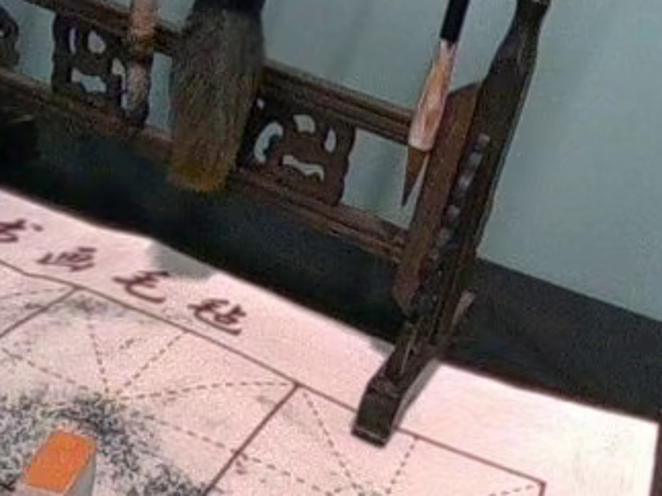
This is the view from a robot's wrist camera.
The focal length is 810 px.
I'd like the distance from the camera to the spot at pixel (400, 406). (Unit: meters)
0.294 meters
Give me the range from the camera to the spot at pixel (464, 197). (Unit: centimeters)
28.0 centimeters
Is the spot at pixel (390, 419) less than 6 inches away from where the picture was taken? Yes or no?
no
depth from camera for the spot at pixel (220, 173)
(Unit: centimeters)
32.0 centimeters
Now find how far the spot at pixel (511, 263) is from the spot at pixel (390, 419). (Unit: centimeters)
17.9 centimeters
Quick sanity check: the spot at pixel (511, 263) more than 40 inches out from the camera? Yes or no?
no
